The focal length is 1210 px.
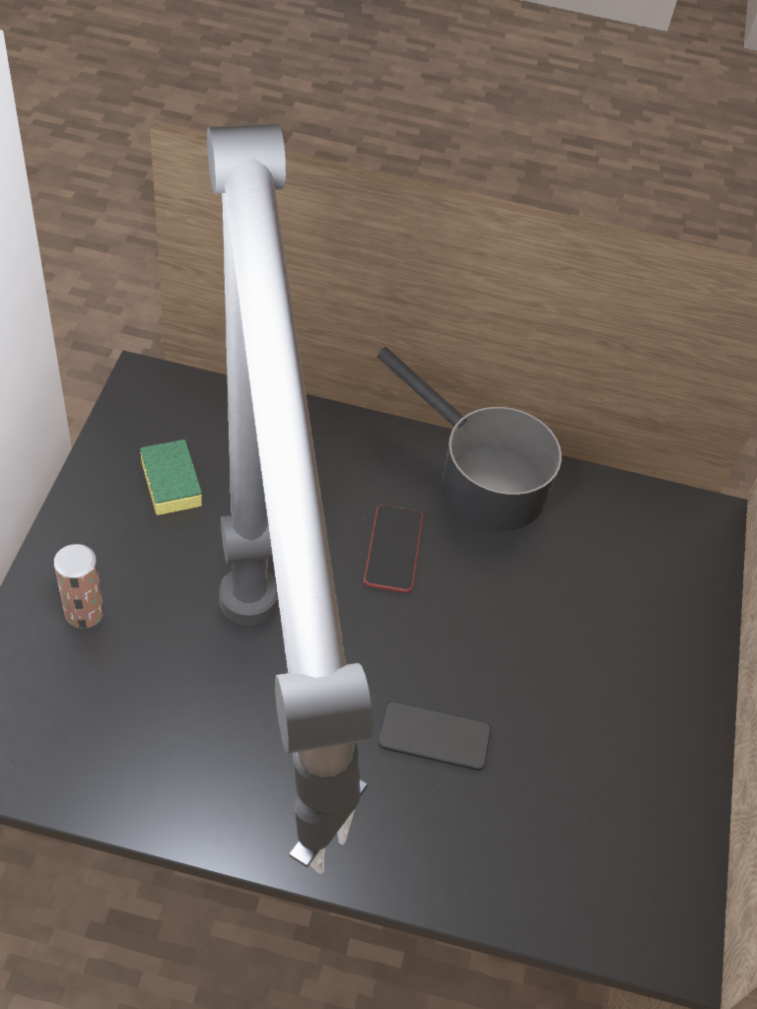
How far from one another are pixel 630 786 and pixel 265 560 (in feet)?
1.86

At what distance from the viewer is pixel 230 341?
133.0 centimetres

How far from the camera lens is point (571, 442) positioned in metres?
2.21

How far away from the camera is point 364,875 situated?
1486 mm

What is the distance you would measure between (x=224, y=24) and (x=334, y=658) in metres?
3.24

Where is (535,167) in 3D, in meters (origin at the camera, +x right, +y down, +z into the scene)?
(0.451, -0.969, 3.457)

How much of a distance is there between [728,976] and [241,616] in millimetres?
764

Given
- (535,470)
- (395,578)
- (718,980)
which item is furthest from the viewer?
(535,470)

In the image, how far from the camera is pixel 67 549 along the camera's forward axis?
157.3 centimetres

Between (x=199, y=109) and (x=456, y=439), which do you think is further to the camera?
(x=199, y=109)

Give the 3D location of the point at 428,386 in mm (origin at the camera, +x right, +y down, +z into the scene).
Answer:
(76, -180, 1846)

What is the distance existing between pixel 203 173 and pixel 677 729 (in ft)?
3.67

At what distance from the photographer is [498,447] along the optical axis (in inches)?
75.64

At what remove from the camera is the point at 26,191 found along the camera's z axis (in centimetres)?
176.1

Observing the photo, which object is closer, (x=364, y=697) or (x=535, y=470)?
(x=364, y=697)

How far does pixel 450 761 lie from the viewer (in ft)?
5.19

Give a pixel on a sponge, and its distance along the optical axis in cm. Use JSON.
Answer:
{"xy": [171, 477], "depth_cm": 178.6}

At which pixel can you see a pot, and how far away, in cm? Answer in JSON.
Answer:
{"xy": [491, 458], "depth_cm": 190.8}

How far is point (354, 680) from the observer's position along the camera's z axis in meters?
0.96
